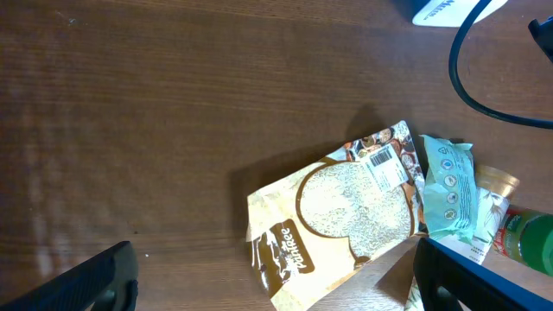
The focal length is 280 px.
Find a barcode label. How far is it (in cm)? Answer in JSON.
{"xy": [383, 155], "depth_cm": 33.2}
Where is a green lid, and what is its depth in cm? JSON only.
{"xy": [537, 238], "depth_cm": 30.1}
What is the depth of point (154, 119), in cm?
30.6
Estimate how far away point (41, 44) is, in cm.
28.6
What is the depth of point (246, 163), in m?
0.324
